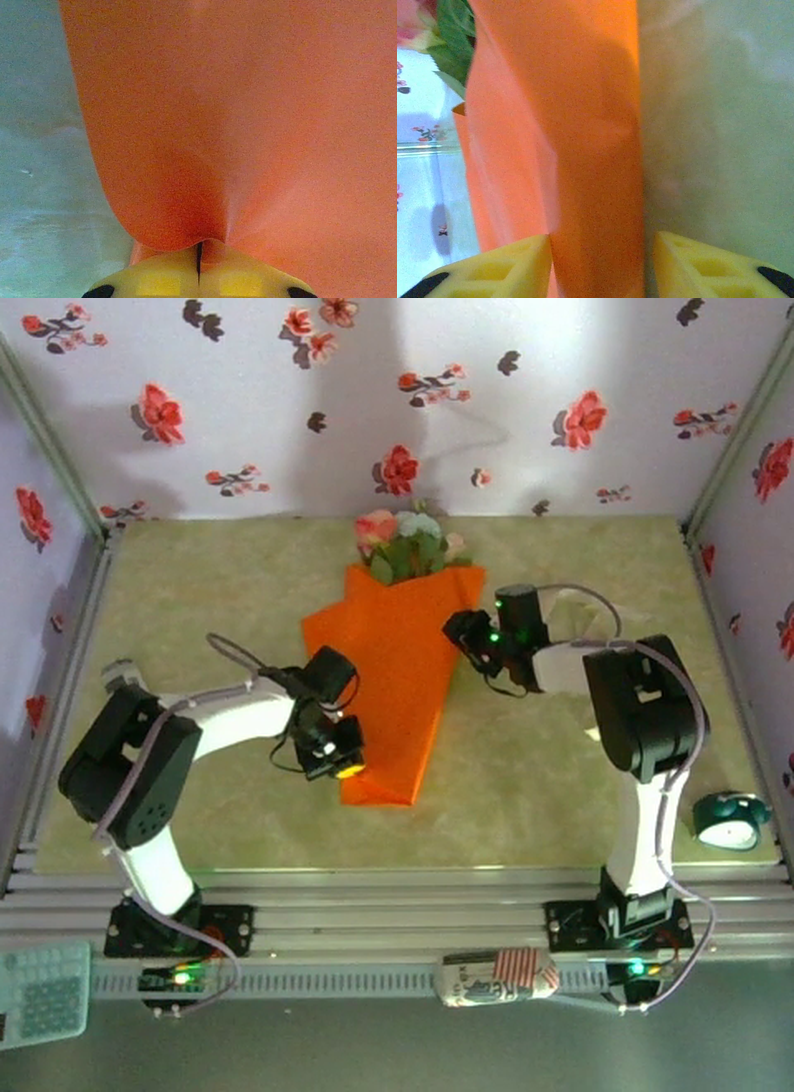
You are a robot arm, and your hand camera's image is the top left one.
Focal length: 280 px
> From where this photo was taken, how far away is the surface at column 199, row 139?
73 millimetres
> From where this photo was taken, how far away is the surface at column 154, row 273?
70 millimetres
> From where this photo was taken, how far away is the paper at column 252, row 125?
76 millimetres
